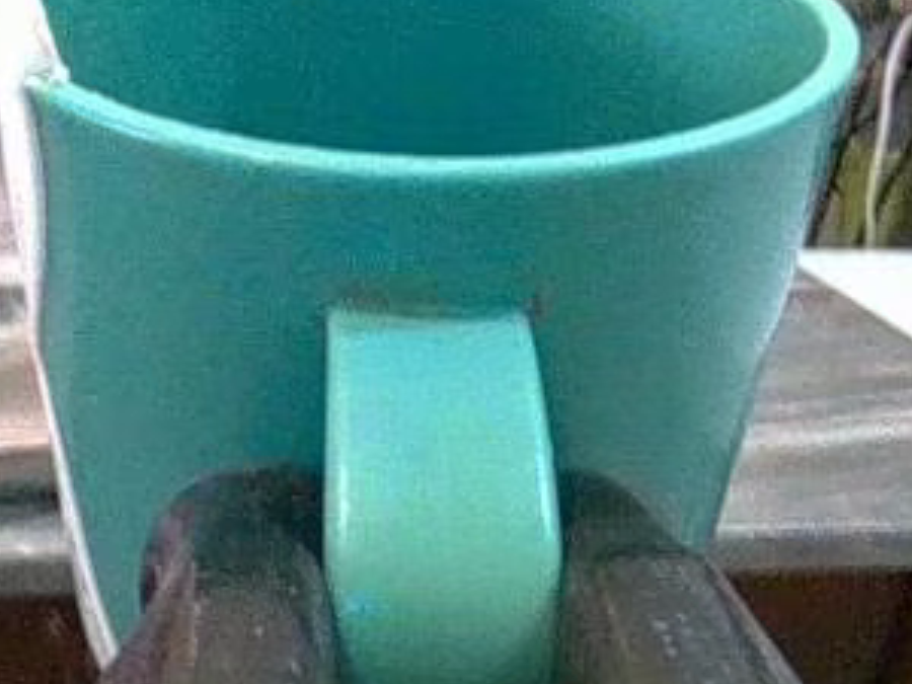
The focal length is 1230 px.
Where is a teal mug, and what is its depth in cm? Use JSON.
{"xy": [418, 205], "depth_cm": 8.0}
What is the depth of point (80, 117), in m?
0.089
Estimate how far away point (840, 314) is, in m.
0.589
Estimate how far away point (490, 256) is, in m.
0.083
